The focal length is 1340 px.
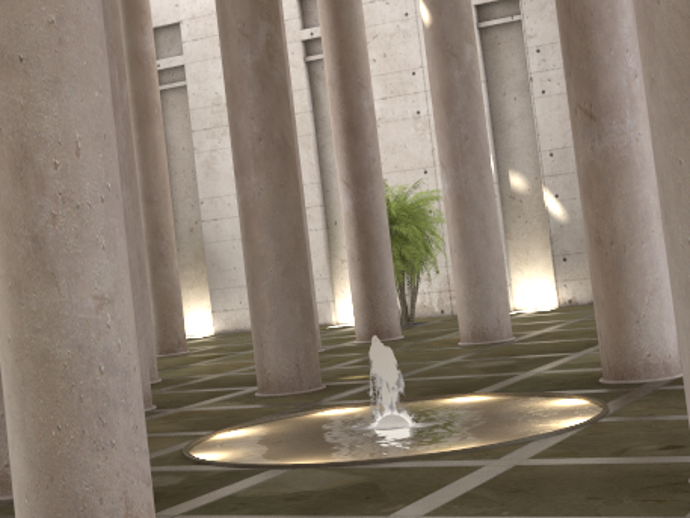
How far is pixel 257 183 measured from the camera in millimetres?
16376

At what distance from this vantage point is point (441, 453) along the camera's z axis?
10.7 meters

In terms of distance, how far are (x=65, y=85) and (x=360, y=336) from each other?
16319mm

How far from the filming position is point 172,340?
84.4ft

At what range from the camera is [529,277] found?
27636 millimetres

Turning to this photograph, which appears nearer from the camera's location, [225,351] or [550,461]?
[550,461]

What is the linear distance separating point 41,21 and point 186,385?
12.0m

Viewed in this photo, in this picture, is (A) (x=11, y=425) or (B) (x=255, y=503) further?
(B) (x=255, y=503)

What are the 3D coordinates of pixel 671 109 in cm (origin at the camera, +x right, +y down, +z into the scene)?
(201, -93, 833)

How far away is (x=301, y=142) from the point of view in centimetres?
2970

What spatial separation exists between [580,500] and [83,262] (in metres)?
3.40

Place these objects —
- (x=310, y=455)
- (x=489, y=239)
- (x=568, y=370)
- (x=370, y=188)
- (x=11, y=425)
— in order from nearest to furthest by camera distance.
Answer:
(x=11, y=425)
(x=310, y=455)
(x=568, y=370)
(x=489, y=239)
(x=370, y=188)

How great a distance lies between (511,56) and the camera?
27.5 meters

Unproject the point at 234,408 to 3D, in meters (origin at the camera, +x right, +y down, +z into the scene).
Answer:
(-1.27, 1.71, 15.52)

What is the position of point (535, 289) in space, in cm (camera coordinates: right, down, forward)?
(386, 60, 2758)

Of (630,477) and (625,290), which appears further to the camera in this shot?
(625,290)

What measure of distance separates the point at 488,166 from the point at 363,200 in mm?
3273

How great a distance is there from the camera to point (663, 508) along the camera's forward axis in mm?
8002

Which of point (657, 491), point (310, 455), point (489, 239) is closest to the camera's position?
point (657, 491)

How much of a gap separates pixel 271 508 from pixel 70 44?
3558 mm

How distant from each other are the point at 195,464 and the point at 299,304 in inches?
199

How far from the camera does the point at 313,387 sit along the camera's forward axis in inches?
650

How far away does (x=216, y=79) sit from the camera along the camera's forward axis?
30640mm
